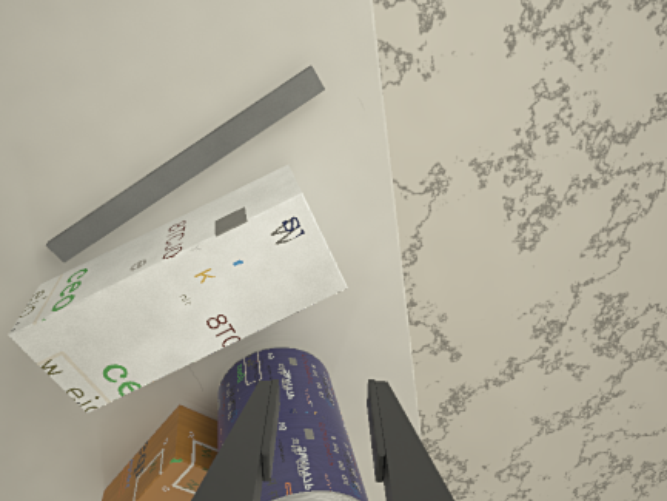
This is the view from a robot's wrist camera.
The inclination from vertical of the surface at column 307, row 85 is 90°.
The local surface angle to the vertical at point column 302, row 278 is 90°.
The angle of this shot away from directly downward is 30°.
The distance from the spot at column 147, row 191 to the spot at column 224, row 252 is 56 millimetres.
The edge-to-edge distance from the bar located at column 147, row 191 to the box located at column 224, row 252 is 6 millimetres.
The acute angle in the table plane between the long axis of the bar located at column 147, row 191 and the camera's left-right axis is 30°.
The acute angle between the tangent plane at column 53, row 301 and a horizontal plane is 90°.
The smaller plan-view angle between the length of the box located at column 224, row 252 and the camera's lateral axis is 23°.
